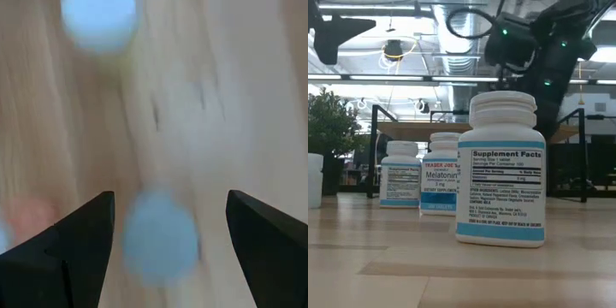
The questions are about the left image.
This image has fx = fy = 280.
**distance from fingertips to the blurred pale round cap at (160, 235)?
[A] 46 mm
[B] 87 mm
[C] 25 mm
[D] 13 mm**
D

